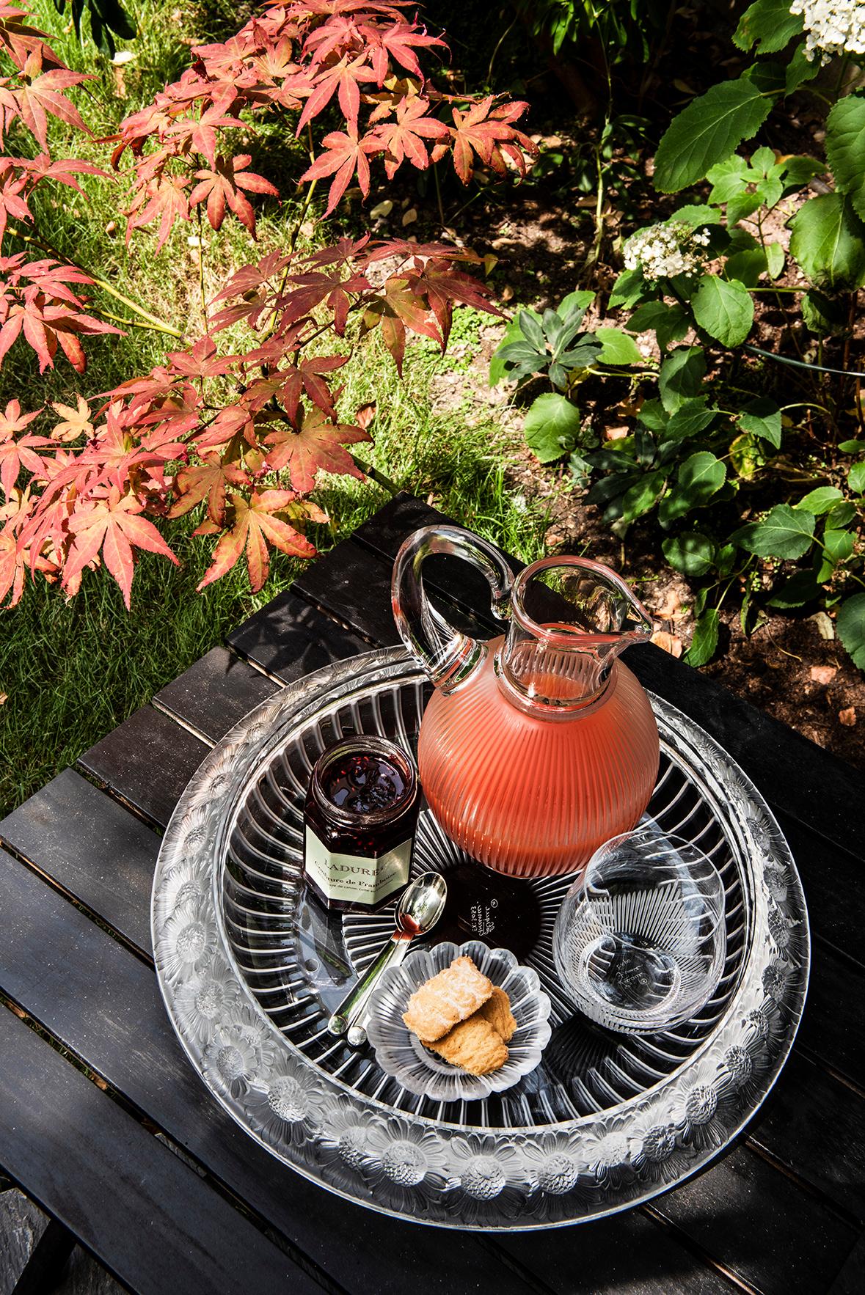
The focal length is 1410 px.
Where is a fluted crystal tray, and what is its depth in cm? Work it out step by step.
Position in the image: (312, 960)
Edge pixels: (157, 897), (773, 1079)
Size in pixels = sqrt((773 - 157)**2 + (1079 - 897)**2) = 642 px
Actual size ~ 36.6 cm
Distance from the camera = focal length * actual size / size in pixels = 1410 * 36.6 / 642 = 80.4 cm
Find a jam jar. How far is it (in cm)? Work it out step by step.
Position in the image: (360, 823)
Edge pixels: (348, 907), (372, 737)
Size in pixels = sqrt((372 - 348)**2 + (907 - 737)**2) = 172 px
Actual size ~ 9.8 cm
Distance from the camera = focal length * actual size / size in pixels = 1410 * 9.8 / 172 = 80.3 cm
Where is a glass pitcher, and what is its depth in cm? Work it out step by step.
Position in the image: (530, 707)
Edge pixels: (480, 539), (566, 870)
Size in pixels = sqrt((566 - 480)**2 + (870 - 539)**2) = 342 px
Actual size ~ 19.3 cm
Distance from the camera = focal length * actual size / size in pixels = 1410 * 19.3 / 342 = 79.6 cm
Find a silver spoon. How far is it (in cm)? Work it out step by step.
Position in the image: (392, 953)
Edge pixels: (341, 1034), (439, 873)
Size in pixels = sqrt((439 - 341)**2 + (1034 - 873)**2) = 188 px
Actual size ~ 11.2 cm
Distance from the camera = focal length * actual size / size in pixels = 1410 * 11.2 / 188 = 84.0 cm
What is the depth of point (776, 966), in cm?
82.7
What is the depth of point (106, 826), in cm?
91.0
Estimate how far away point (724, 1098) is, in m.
0.778
